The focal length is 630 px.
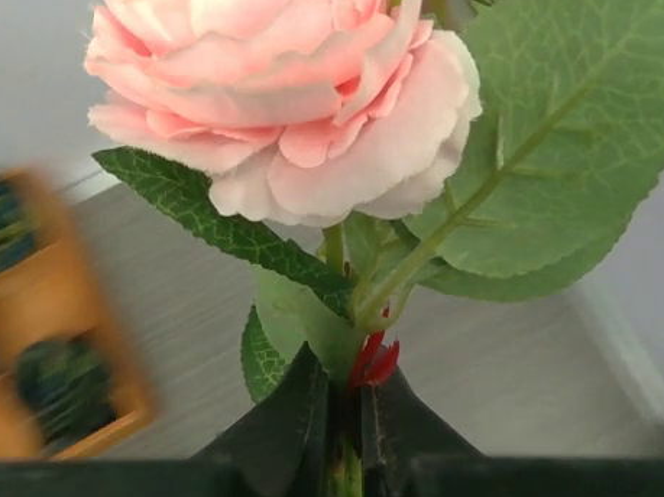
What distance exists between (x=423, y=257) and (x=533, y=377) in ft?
1.534

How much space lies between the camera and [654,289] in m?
0.462

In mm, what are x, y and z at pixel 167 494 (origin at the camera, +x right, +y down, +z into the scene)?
(-9, 13, 32)

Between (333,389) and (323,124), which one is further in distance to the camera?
(333,389)

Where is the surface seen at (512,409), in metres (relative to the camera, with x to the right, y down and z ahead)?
(0.155, 0.138, 0.522)

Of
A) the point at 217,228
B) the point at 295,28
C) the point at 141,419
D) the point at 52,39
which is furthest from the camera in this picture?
the point at 141,419

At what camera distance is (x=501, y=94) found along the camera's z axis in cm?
9.5

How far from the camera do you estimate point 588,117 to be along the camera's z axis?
9.2cm

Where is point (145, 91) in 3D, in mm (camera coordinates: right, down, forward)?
(-27, -23, 93)

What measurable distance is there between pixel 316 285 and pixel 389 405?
2.5cm

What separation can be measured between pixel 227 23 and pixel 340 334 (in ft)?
0.186

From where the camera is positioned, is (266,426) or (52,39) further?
(52,39)

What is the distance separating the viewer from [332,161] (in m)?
0.090

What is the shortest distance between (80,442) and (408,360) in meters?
0.283

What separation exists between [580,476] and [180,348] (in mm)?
570

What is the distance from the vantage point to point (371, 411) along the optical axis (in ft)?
0.319

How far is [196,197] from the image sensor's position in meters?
0.108

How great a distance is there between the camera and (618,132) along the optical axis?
0.092 meters

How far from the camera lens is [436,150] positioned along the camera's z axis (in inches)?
3.37

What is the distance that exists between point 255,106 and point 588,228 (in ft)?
0.178

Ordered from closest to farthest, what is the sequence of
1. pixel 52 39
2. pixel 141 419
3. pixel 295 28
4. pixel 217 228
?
pixel 295 28 < pixel 217 228 < pixel 52 39 < pixel 141 419

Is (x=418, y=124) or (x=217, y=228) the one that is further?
(x=217, y=228)

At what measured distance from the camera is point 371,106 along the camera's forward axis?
0.088 meters
